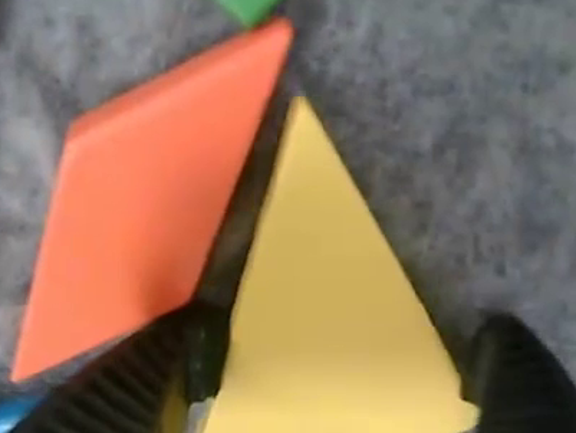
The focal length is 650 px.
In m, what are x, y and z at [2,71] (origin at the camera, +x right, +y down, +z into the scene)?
(-0.045, -0.023, 0.101)

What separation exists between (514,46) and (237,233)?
0.175ft

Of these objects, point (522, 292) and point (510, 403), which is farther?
point (522, 292)

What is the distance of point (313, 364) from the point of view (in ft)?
0.384

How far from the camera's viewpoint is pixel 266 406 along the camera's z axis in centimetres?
12.1

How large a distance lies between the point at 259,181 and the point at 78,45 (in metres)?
0.036

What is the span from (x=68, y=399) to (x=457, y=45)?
79 mm

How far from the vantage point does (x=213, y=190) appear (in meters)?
0.102

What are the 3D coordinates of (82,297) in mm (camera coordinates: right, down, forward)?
(-35, 14, 109)

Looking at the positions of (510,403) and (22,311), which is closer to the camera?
(510,403)

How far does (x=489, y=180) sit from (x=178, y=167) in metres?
0.052

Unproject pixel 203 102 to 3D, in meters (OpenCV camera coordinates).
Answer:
(-0.012, -0.017, 0.094)

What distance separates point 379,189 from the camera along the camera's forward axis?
0.364 ft

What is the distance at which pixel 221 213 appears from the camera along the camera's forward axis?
0.105 m

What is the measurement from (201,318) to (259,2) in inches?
2.10

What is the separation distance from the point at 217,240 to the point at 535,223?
0.054 meters

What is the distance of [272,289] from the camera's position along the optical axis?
0.361 ft

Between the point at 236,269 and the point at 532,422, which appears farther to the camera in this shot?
the point at 236,269

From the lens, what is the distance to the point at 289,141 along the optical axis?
0.332 feet

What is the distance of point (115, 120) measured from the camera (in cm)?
9.6

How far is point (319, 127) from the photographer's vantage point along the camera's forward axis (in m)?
0.101
